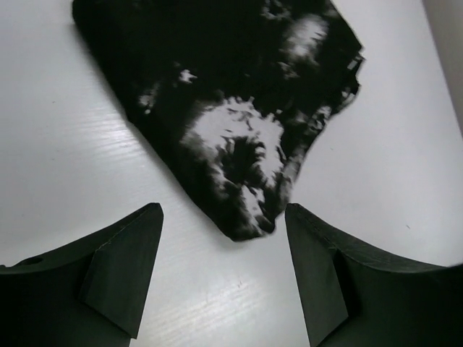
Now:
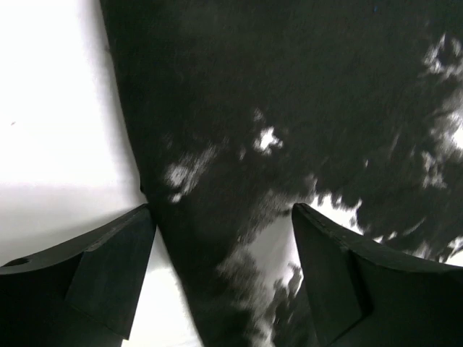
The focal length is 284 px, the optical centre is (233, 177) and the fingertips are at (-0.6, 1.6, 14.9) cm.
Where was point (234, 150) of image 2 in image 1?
[170, 83]
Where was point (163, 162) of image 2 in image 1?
[135, 95]
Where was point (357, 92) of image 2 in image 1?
[230, 41]
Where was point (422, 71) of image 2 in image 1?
[264, 20]
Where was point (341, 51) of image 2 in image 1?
[213, 23]
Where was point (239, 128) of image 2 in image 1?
[168, 71]
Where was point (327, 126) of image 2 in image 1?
[219, 62]
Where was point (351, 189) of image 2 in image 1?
[244, 91]
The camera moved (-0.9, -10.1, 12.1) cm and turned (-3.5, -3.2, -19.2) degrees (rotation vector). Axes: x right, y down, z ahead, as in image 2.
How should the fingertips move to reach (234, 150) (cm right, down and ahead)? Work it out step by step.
In image 1: (170, 83)
Lens distortion: small
Corrected for the turn = (170, 83) rotated by (3.5, 3.2, 19.2) degrees = (223, 51)
Shift in y = 51 - 150 = -99 px
Pixels from centre = 51 - 177 = -126 px
Depth = (focal length * move down - pixels from centre * move ahead) / shift = (284 * (-10.1) - (-126) * 12.1) / (-99) = (-2868.4 - (-1524.6)) / (-99) = -1343.8 / (-99) = 13.6 cm
Right of the camera = (x - centre x) * depth / focal length = (234 - 233) * 13.6 / 284 = 0.0 cm
Down from the camera = (y - centre y) * depth / focal length = (150 - 177) * 13.6 / 284 = -1.3 cm
Offset = (right, down, depth) - fingertips = (0.0, -1.3, 13.6) - (-0.6, 1.6, 14.9) = (0.6, -2.9, -1.3) cm
Between the fingers? no
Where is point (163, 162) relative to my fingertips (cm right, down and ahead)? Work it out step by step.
In image 1: (135, 95)
Lens distortion: small
Corrected for the turn = (135, 95) rotated by (3.5, 3.2, 19.2) degrees = (185, 52)
Shift in y = 52 - 162 = -110 px
Pixels from centre = 52 - 177 = -125 px
Depth = (focal length * move down - pixels from centre * move ahead) / shift = (284 * (-10.1) - (-125) * 12.1) / (-110) = (-2868.4 - (-1512.5)) / (-110) = -1355.9 / (-110) = 12.3 cm
Right of the camera = (x - centre x) * depth / focal length = (163 - 233) * 12.3 / 284 = -3.0 cm
Down from the camera = (y - centre y) * depth / focal length = (162 - 177) * 12.3 / 284 = -0.6 cm
Offset = (right, down, depth) - fingertips = (-3.0, -0.6, 12.3) - (-0.6, 1.6, 14.9) = (-2.4, -2.2, -2.6) cm
Between the fingers? no
